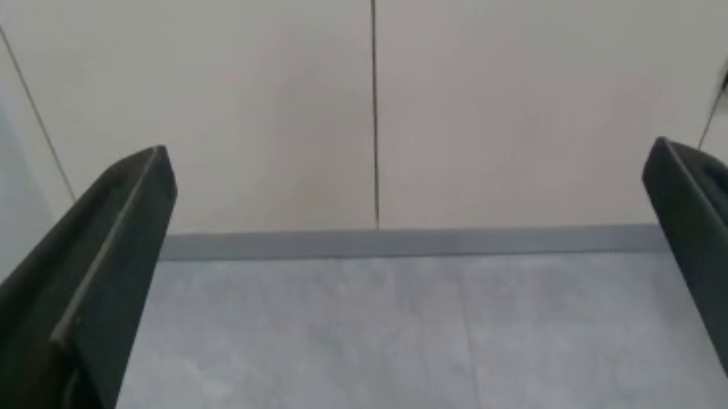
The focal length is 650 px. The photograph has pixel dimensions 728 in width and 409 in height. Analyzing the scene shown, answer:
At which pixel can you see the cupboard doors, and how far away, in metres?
(360, 8), 0.676 metres

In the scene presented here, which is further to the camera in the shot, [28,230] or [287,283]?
[287,283]

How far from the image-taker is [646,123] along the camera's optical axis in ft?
2.59

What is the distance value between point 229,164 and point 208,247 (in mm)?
225

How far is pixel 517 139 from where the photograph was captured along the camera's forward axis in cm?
80.4

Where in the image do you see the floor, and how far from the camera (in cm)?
[387,384], 86.4 cm

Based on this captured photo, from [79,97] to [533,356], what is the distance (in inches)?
26.47

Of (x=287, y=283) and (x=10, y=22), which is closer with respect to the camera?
(x=10, y=22)

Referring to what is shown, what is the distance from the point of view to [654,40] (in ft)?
2.33

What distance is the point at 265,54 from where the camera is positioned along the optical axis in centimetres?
71.0

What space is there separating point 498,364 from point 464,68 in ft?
1.34

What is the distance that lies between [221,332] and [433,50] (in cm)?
49.9

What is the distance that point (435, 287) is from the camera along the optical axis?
975 millimetres

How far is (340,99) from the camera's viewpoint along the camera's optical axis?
2.480 feet

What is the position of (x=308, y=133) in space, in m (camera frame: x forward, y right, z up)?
(0.790, -0.069, 0.088)

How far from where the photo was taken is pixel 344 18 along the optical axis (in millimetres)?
682

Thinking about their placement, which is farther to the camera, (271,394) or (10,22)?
(271,394)

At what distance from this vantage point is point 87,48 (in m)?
0.70

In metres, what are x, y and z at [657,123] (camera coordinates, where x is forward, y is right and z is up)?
(0.790, 0.363, 0.101)
